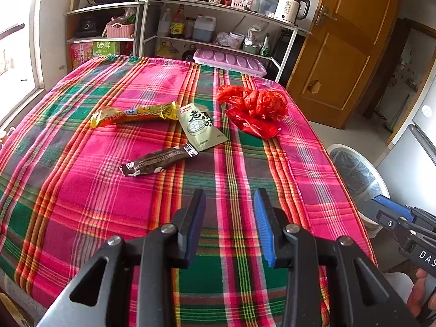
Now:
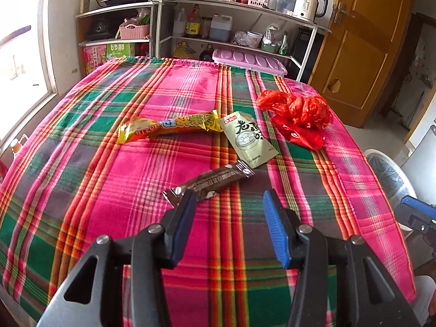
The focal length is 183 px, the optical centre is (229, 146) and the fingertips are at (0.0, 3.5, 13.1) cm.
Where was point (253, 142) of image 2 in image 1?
[203, 128]
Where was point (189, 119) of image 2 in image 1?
[149, 109]
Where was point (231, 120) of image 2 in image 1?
[186, 110]
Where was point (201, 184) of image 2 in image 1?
[151, 160]
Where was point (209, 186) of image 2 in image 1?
[158, 162]
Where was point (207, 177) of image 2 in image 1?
[156, 155]
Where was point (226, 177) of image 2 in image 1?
[172, 155]
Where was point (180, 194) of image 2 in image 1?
[133, 167]
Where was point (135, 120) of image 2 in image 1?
[104, 109]
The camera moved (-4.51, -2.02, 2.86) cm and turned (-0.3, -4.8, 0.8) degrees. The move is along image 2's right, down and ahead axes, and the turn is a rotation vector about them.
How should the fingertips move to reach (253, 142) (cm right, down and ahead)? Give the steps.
Match in image 1: (203, 128)
Lens distortion: small
Without the rotation = (203, 128) rotated by (0.3, 4.8, -0.8) degrees = (218, 127)
Disparity in x = 218 - 253 = -35 px
Pixels from centre = 218 - 229 = -11 px
Depth = (focal length * move right - pixels from centre * move ahead) / disparity = (183 * (-4.51) - (-11) * 2.86) / (-35) = (-825.33 - (-31.46)) / (-35) = -793.87 / (-35) = 22.7 cm
Right of the camera = (x - centre x) * depth / focal length = (253 - 229) * 22.7 / 183 = 3.0 cm
Down from the camera = (y - centre y) * depth / focal length = (142 - 146) * 22.7 / 183 = -0.5 cm
From the fingertips = (right, down, depth) - fingertips = (3.0, -0.5, 22.7) - (0.0, 3.5, 13.1) = (3.0, -4.0, 9.6) cm
Is that point where the fingertips would close? no
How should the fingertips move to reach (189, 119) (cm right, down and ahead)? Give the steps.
Match in image 1: (149, 109)
Lens distortion: too large to triangulate
Estimated depth ≈ 21.6 cm
Right of the camera = (x - centre x) * depth / focal length = (189 - 229) * 21.6 / 183 = -4.7 cm
Down from the camera = (y - centre y) * depth / focal length = (119 - 146) * 21.6 / 183 = -3.2 cm
From the fingertips = (right, down, depth) - fingertips = (-4.7, -3.2, 21.6) - (0.0, 3.5, 13.1) = (-4.7, -6.7, 8.5) cm
Is that point where the fingertips would close? no
